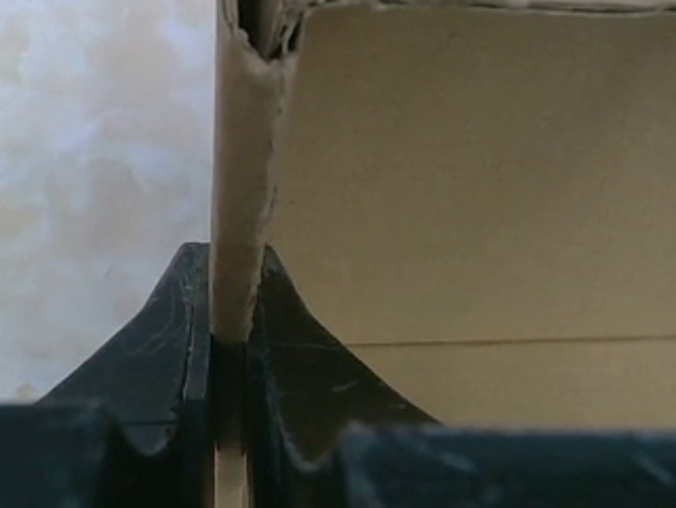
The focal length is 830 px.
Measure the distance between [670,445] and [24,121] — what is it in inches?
11.84

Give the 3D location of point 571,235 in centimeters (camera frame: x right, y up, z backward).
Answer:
(5.5, 0.5, -20.6)

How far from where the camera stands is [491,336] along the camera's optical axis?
25.0cm

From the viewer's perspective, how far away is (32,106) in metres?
0.30

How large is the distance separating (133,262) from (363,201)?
149 millimetres

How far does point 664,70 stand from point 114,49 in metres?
0.23

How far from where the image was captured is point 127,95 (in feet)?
1.04

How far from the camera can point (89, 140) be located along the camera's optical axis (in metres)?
0.31

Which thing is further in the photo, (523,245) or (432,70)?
(523,245)

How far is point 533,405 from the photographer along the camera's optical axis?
0.826 feet

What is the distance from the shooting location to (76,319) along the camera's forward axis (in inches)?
11.40

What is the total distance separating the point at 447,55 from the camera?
0.15 m

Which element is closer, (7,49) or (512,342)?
(512,342)

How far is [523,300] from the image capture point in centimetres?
23.3

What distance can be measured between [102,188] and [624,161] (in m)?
0.19

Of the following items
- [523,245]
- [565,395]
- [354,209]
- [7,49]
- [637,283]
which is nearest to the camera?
[354,209]

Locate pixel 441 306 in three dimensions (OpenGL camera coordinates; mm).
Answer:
(27, -14, -229)

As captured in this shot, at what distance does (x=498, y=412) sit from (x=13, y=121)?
0.20 metres

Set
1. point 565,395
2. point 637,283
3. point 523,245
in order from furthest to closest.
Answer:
point 565,395
point 637,283
point 523,245

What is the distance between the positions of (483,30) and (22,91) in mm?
219

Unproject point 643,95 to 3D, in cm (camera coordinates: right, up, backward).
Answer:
(5.8, 3.0, -16.3)

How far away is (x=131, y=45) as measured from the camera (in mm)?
324

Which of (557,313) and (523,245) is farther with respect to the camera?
(557,313)
